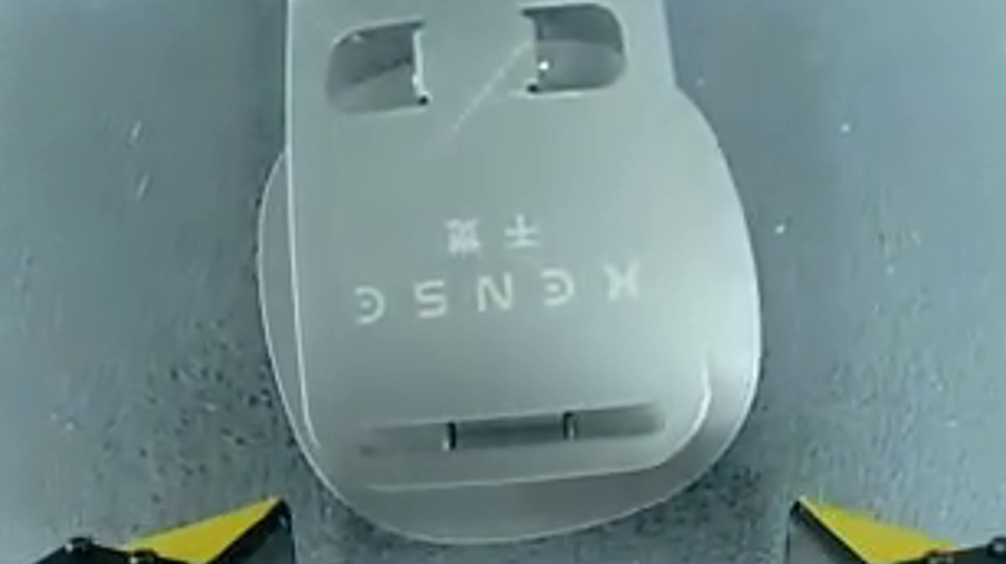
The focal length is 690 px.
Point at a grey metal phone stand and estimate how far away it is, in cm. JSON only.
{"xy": [509, 270], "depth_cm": 9.7}
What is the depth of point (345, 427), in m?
0.095
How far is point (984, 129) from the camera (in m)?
0.118
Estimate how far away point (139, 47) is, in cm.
12.0
